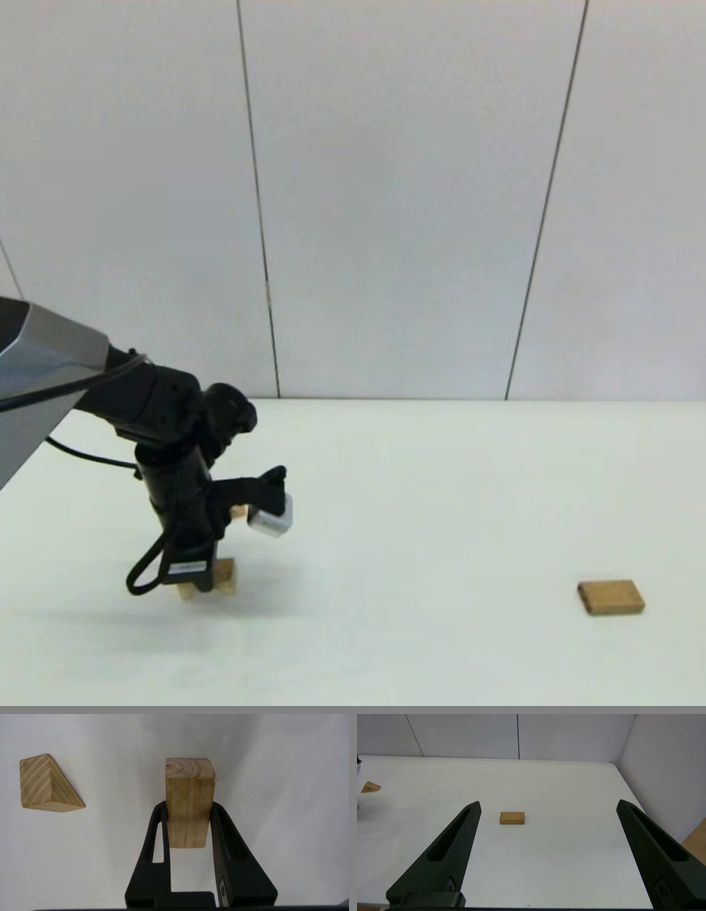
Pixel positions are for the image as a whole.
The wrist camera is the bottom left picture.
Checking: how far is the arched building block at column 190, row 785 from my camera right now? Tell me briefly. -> 0.100 m or so.
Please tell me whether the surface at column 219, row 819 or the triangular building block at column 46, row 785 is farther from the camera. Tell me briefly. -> Probably the triangular building block at column 46, row 785.
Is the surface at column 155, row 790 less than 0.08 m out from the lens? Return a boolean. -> False
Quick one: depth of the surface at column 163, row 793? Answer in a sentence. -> It's 0.143 m away.
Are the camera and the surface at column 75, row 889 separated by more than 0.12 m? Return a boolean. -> True
